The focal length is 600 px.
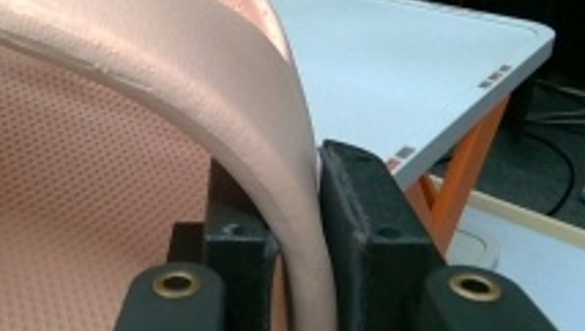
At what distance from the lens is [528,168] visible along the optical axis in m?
1.86

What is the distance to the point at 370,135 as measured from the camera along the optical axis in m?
0.25

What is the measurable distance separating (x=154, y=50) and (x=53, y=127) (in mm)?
108

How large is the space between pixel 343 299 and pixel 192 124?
1.25 inches

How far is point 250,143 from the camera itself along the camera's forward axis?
0.08 metres

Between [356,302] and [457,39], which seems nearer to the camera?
[356,302]

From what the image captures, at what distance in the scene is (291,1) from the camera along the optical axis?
0.42m

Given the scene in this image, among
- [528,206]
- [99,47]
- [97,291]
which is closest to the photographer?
[99,47]

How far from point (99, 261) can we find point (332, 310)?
4.02 inches

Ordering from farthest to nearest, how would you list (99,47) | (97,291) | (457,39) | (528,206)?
(528,206) → (457,39) → (97,291) → (99,47)

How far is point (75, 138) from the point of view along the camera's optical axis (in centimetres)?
16.9

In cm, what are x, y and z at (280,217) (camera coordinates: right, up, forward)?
(-0.2, -0.7, 8.0)

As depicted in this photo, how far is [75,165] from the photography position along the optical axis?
17.0 cm

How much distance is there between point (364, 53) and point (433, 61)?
37 mm

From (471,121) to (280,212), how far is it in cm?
21.7

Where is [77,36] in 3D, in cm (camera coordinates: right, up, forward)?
(-2.6, 1.6, 7.0)

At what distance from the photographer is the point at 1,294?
157mm

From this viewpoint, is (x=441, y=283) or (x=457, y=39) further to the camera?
(x=457, y=39)

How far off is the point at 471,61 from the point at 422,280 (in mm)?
272

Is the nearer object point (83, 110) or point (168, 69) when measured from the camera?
point (168, 69)

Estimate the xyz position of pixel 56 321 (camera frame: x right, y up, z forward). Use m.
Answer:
(-0.064, -0.042, 0.157)

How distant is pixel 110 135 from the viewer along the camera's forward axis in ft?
0.56

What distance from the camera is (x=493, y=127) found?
31.6 centimetres
